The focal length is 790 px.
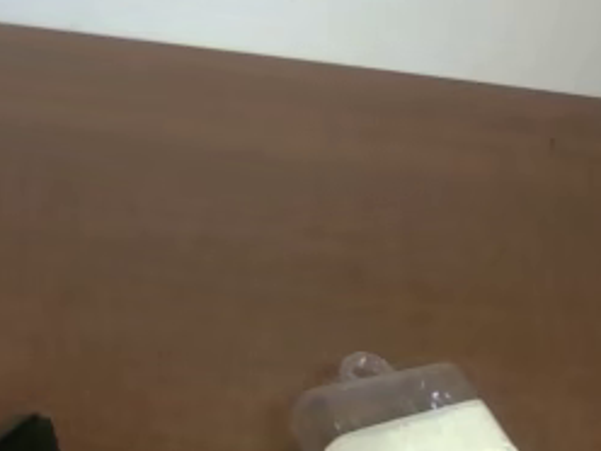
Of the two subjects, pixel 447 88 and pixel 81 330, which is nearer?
pixel 81 330

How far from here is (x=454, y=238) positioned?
433 millimetres

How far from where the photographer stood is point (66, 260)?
404 mm

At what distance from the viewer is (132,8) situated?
24.58 inches

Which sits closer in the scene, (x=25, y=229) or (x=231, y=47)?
(x=25, y=229)

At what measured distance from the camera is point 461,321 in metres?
0.38

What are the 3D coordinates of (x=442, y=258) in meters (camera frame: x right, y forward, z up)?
(0.076, 0.417, -0.018)

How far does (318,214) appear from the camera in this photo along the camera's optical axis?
44.8 centimetres

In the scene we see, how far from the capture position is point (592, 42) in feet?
1.90

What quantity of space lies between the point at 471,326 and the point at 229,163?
0.619ft

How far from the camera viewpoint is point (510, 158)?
51.3cm

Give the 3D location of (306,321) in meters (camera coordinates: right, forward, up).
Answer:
(0.004, 0.375, -0.044)

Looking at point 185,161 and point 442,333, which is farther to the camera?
point 185,161

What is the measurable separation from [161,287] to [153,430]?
0.09 metres

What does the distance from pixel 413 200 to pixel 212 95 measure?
178 millimetres

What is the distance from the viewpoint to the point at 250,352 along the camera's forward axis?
0.36 m

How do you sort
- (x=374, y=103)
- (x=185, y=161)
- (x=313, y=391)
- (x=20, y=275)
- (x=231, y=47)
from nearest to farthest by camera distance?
(x=313, y=391) < (x=20, y=275) < (x=185, y=161) < (x=374, y=103) < (x=231, y=47)

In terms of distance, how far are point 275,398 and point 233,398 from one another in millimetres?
17

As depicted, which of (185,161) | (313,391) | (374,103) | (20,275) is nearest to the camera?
(313,391)

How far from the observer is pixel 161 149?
19.57 inches

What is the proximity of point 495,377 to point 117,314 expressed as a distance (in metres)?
0.17

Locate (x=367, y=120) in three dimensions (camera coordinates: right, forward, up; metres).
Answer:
(0.047, 0.544, 0.073)

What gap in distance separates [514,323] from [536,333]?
1.1 centimetres
